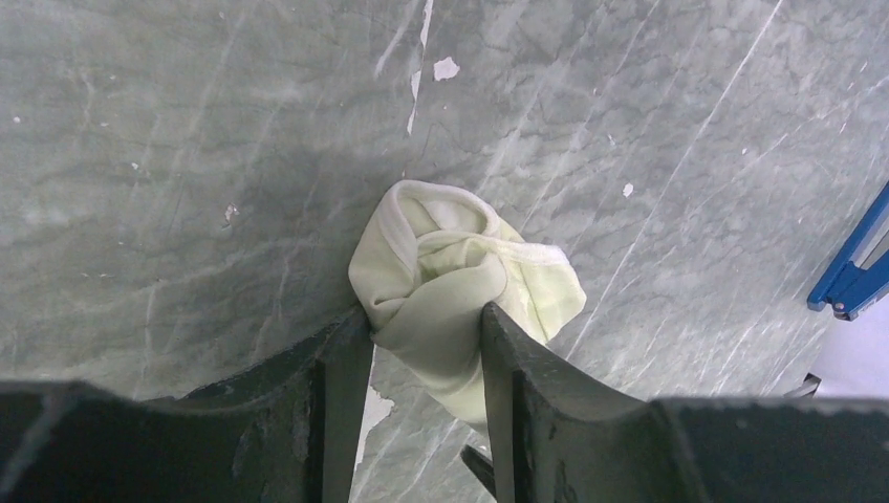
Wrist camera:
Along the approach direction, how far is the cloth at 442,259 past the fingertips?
0.008 m

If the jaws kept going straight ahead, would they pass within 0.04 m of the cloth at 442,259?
yep

